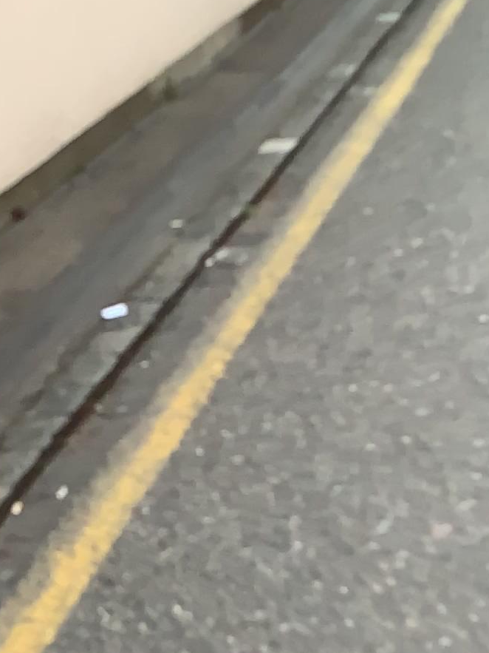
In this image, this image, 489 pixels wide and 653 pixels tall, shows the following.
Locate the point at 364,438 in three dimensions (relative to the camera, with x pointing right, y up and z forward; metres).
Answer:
(0.26, -0.24, 2.53)

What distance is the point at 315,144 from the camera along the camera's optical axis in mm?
4619

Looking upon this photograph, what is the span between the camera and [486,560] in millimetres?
2089

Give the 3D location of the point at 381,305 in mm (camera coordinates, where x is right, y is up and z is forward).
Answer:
(363, 53, 3171)

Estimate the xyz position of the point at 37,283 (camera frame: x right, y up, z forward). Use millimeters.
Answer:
(-624, 131, 3482)

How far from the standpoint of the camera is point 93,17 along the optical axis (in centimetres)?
459

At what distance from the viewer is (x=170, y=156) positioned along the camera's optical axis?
460cm

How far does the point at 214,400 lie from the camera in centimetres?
277

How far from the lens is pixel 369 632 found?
1939 mm

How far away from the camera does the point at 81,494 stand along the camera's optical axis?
8.03 ft

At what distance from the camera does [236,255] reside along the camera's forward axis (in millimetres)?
3653

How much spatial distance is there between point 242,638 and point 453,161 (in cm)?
264

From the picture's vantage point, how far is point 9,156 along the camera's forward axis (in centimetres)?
397
